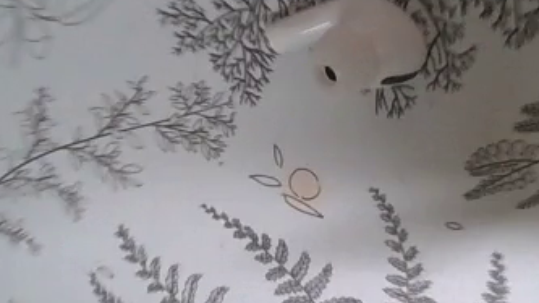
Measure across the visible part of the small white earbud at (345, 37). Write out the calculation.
Real span: about 1.8 cm
Edges: (331, 1), (365, 89)
Apparent span = sqrt((365 - 331)^2 + (89 - 1)^2) = 94 px
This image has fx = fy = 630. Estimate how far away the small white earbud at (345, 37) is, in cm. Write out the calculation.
Depth = focal length * real span / apparent span = 630 * 1.8 / 94 = 12.1 cm
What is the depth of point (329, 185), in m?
0.137
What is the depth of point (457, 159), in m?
0.123
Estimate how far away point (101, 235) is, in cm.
16.9
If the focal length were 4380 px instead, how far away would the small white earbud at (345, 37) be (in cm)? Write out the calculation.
Depth = focal length * real span / apparent span = 4380 * 1.8 / 94 = 83.9 cm
